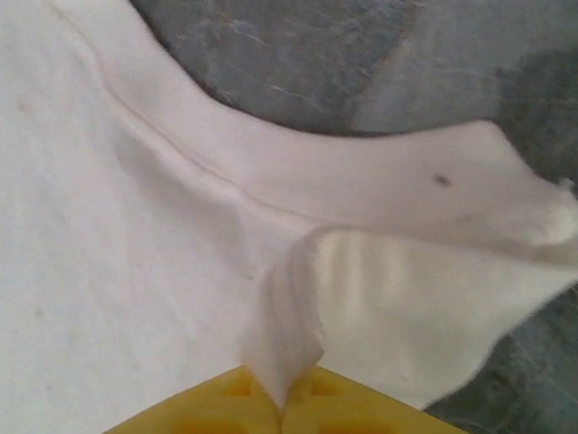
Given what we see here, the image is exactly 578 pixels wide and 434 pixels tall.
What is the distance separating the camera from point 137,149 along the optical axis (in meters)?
0.175

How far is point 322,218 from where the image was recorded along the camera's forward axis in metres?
0.153

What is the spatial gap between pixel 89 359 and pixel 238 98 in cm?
12.7

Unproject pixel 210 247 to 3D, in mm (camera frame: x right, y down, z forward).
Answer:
(-26, 10, 174)

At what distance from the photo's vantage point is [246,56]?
15.6 centimetres

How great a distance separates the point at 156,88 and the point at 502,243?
0.116 metres

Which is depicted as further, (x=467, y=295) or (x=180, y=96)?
(x=180, y=96)

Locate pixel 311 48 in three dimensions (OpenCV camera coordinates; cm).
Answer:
(0.6, -4.8, 14.6)

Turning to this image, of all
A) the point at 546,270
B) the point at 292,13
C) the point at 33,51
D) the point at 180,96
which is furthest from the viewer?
the point at 33,51

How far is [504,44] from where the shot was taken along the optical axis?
0.410 ft

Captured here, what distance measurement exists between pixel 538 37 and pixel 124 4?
12.6 centimetres

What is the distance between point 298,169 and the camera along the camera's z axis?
0.154 meters

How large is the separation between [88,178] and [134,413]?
0.094m

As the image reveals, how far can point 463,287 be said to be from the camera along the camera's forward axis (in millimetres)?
133

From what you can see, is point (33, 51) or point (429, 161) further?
point (33, 51)

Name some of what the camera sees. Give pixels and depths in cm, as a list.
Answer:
- shirt (15, 211): 21.3 cm

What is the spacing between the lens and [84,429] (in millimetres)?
224

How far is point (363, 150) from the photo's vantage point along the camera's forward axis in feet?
0.476
